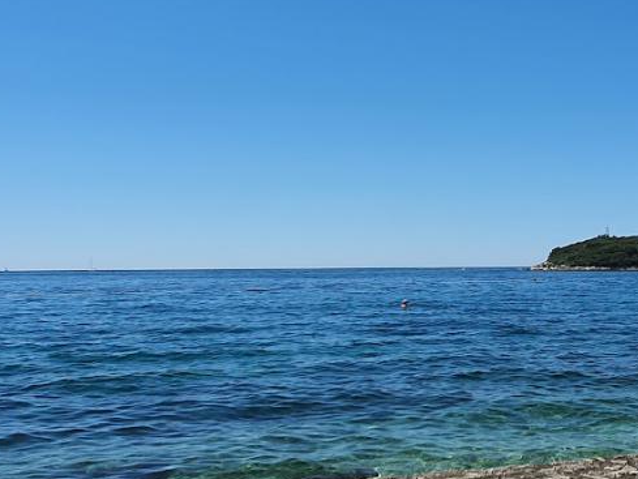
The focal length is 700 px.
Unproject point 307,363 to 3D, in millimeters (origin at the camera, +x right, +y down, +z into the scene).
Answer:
(-147, 3014, 17145)

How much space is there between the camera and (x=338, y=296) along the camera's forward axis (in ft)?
192

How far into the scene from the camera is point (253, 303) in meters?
50.3

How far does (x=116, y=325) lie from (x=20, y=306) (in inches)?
939

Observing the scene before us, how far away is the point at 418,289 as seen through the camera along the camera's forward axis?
7443 cm

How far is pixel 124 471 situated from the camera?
28.3 ft

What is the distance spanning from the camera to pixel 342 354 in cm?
1894

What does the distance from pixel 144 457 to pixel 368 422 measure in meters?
3.06

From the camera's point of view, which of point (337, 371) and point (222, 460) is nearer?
point (222, 460)

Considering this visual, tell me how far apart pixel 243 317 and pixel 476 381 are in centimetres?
2206

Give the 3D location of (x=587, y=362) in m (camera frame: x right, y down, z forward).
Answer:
(6.43, 2.97, 15.72)

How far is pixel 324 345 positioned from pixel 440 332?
214 inches

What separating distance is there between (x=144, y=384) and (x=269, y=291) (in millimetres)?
59427

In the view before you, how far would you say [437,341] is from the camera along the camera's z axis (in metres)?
21.7

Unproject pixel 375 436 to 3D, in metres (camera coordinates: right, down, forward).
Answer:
(0.80, 2.72, 9.54)

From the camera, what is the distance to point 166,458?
906 centimetres

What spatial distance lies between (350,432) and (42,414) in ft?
17.2

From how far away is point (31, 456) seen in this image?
968 cm

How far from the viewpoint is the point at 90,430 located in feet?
35.9
